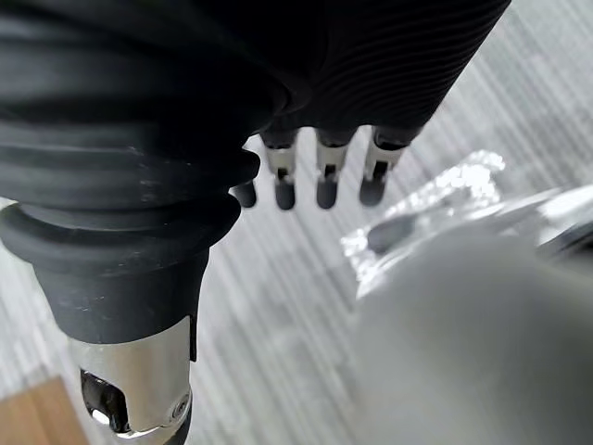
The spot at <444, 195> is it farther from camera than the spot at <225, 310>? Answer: nope
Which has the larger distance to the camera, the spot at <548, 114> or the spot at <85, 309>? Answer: the spot at <548, 114>
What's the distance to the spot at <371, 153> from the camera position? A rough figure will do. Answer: about 14cm
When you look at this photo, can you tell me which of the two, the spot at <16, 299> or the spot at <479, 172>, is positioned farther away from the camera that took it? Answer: the spot at <16, 299>
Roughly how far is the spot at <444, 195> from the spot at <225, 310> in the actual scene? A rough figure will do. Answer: about 55cm
